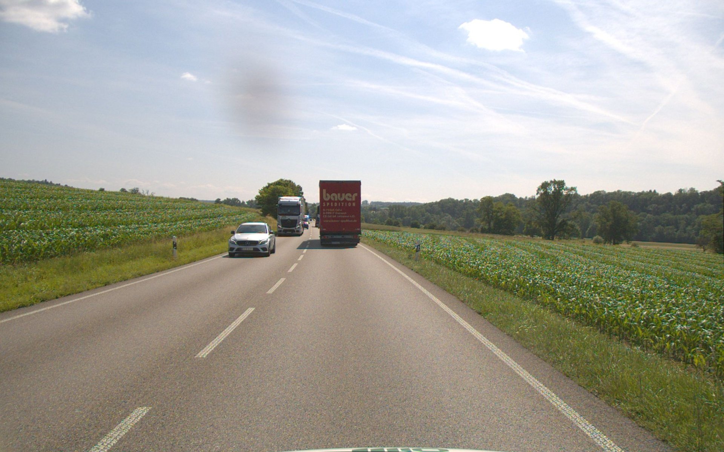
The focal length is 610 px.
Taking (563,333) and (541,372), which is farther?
(563,333)

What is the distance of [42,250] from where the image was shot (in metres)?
18.7

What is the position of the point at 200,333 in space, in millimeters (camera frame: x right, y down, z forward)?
(-2308, 1464, 8383)

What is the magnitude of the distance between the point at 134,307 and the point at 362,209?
84.8 ft

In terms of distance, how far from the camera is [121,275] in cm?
1632

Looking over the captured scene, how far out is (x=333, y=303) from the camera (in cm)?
1167

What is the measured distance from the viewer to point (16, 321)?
934cm

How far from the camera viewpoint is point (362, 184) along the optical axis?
3640 cm

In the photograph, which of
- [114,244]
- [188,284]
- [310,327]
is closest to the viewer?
[310,327]

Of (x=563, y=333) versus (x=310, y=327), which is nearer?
(x=563, y=333)

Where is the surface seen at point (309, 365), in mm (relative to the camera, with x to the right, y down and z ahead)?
(-626, 1469, 6557)

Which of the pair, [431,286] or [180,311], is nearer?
[180,311]

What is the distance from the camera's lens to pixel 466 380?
19.5 ft

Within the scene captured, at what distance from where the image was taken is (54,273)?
1564cm

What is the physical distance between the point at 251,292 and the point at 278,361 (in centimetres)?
689

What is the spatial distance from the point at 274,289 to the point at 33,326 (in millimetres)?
5617

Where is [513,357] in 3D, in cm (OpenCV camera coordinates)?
(169, 150, 707)

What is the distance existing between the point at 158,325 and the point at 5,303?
138 inches

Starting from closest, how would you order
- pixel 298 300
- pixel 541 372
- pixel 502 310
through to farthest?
1. pixel 541 372
2. pixel 502 310
3. pixel 298 300

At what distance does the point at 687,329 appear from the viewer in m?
11.0

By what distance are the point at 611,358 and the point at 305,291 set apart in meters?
8.16

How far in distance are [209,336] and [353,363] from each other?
2563 mm

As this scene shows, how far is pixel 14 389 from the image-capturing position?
5585 millimetres
